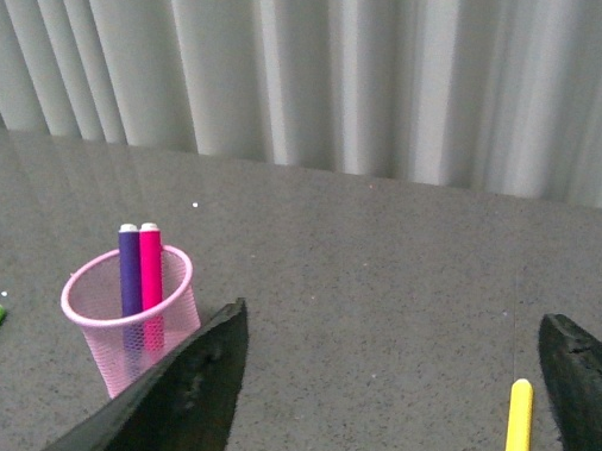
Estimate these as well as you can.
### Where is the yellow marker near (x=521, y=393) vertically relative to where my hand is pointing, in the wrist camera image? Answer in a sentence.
In the wrist view, the vertical jog that puts the tool tip in line with the yellow marker near (x=521, y=393) is 225 millimetres down.

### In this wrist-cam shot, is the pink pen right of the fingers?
no

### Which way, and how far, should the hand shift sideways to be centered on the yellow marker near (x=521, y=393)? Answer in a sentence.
The lateral offset of the yellow marker near (x=521, y=393) from the gripper fingertips is 117 millimetres right.

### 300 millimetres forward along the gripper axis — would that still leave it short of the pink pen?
no

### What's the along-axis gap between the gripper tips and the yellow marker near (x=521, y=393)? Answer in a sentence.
The forward offset of the yellow marker near (x=521, y=393) from the gripper's fingertips along the approach axis is 168 millimetres.

